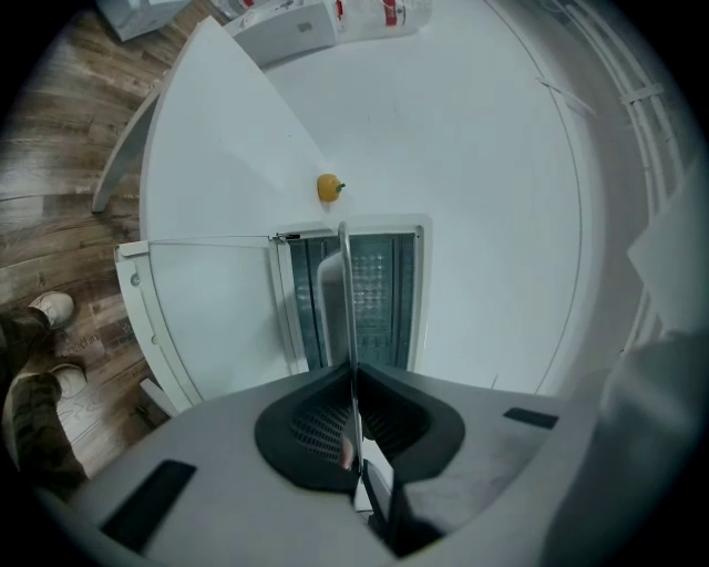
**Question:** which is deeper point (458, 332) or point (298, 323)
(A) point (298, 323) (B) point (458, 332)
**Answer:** B

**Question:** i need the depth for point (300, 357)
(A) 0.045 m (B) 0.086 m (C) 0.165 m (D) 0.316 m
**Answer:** D

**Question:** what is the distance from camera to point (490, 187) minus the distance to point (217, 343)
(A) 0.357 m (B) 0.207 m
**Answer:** A

